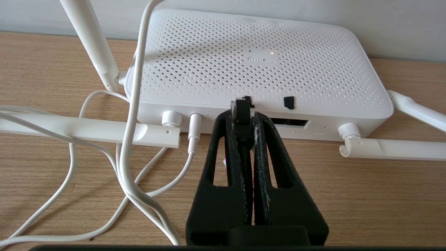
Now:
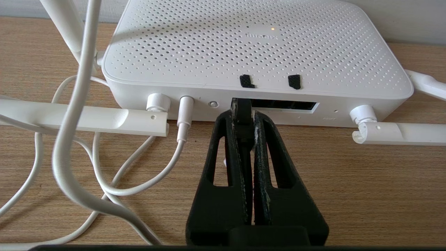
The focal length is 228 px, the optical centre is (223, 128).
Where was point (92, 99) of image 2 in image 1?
[113, 110]
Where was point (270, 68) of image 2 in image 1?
[268, 90]
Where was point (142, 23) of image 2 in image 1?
[158, 48]
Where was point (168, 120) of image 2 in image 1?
[181, 134]
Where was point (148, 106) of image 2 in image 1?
[163, 122]
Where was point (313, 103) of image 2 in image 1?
[306, 120]
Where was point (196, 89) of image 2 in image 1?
[204, 108]
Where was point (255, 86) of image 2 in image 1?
[255, 106]
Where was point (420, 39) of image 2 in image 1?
[407, 59]
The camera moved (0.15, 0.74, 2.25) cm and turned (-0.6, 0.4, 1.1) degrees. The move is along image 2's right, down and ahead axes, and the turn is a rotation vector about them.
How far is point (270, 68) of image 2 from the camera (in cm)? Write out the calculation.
Same point in image 1: (268, 90)
Lens distortion: small
With the camera's turn undone = (268, 90) rotated by (0.6, -0.4, -1.1) degrees = (266, 87)
Parallax in y = 87 − 68 = 19 px
Pixels from centre = 87 − 128 = -41 px
Depth = (focal length × move down − pixels from centre × move ahead) / parallax = (228 × 0.74 − (-41) × 2.25) / 19 = (168.72 − (-92.25)) / 19 = 260.97 / 19 = 13.7 cm
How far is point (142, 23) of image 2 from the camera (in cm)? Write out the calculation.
Same point in image 1: (158, 48)
Lens distortion: small
With the camera's turn undone = (158, 48) rotated by (0.6, -0.4, -1.1) degrees = (154, 46)
Parallax in y = 46 − 23 = 23 px
Pixels from centre = 46 − 128 = -82 px
Depth = (focal length × move down − pixels from centre × move ahead) / parallax = (228 × 0.74 − (-82) × 2.25) / 23 = (168.72 − (-184.5)) / 23 = 353.22 / 23 = 15.4 cm
